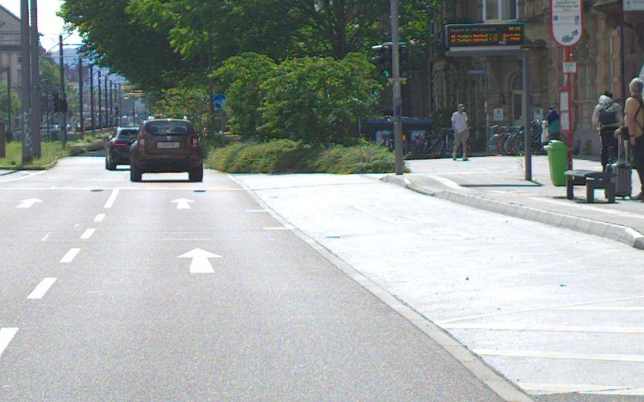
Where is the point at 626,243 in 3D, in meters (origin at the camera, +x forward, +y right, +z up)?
(26.13, 3.28, -0.45)

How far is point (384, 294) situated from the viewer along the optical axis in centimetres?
2086

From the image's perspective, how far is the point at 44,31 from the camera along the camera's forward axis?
79.6 meters

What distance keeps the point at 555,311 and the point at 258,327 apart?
7.67ft

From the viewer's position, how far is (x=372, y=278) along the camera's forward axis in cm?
2316

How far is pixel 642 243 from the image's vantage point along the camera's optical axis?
2597 centimetres

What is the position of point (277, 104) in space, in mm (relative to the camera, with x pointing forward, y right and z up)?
(78357, -1452, 3123)

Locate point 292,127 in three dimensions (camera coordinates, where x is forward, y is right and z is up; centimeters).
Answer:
(7773, -97, 237)

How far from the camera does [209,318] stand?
17.9m

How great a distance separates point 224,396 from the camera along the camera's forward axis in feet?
43.2

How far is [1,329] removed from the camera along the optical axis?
55.5ft

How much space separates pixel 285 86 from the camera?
252 feet

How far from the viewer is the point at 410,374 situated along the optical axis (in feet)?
47.3
